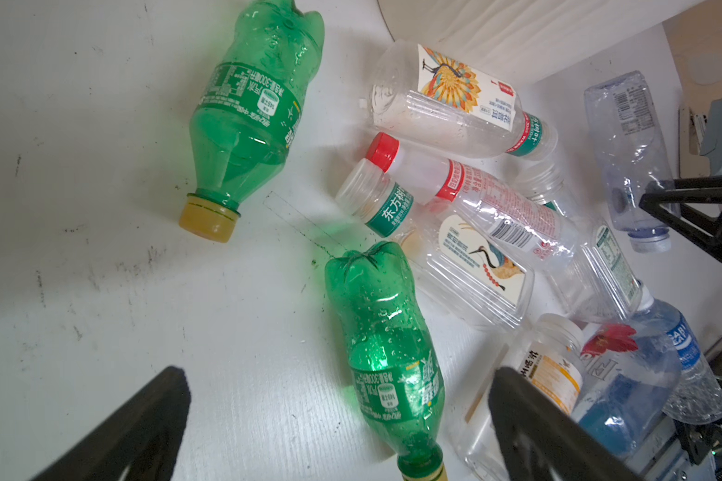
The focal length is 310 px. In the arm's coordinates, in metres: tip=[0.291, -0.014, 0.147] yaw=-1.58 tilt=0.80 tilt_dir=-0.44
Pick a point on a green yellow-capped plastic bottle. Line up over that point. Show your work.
Green yellow-capped plastic bottle: at (388, 354)
Where the gripper would land: (259, 334)
Error right in the image ≈ 0.071 m
Error up in the image ≈ -0.009 m
Image right, in the arm's axes = (cos(yaw), sin(yaw)) = (cos(-1.58), sin(-1.58)) = (-0.009, -1.000)
Image up, in the arm's axes = (-sin(yaw), cos(yaw)) = (1.000, -0.009)
Move = error right × image right + error up × image up = 0.071 × (-0.009, -1.000) + (-0.009) × (1.000, -0.009) = (-0.010, -0.071) m
New position = tip + move = (0.291, -0.014) + (-0.010, -0.071) = (0.281, -0.085) m
Length of the move = √((-0.010)² + (-0.071)²) = 0.072 m
Already lined up (within 0.02 m)? 0.072 ≥ 0.02, so no
